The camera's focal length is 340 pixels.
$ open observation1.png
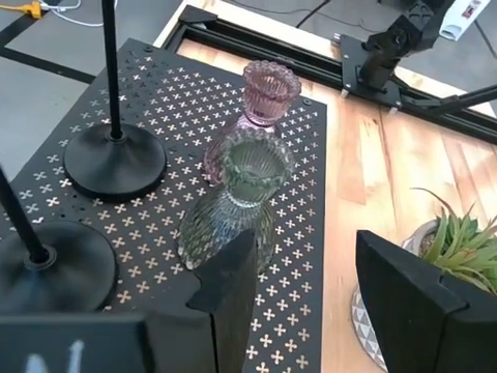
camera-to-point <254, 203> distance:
184 millimetres
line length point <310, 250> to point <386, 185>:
325 millimetres
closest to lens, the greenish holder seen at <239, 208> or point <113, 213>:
the greenish holder seen at <239, 208>
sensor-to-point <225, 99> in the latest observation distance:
329 millimetres
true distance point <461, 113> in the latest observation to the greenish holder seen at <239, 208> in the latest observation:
696 millimetres
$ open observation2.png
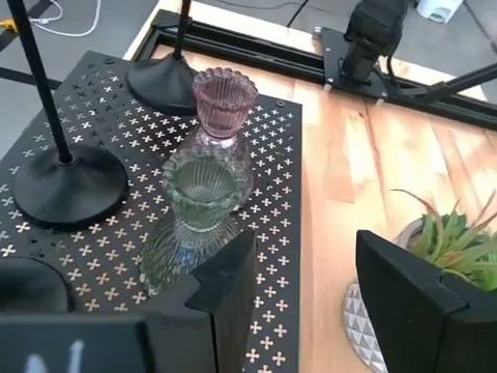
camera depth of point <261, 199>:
267 millimetres
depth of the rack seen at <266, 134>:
313 millimetres
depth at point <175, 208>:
158 millimetres
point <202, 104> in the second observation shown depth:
194 millimetres
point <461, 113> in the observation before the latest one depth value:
681 millimetres
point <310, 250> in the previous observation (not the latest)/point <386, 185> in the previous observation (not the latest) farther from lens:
point <386, 185> in the previous observation (not the latest)
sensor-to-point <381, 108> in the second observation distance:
623 millimetres
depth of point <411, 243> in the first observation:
296 millimetres
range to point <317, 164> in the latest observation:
499 millimetres
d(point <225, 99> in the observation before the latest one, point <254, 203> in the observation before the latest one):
174 millimetres
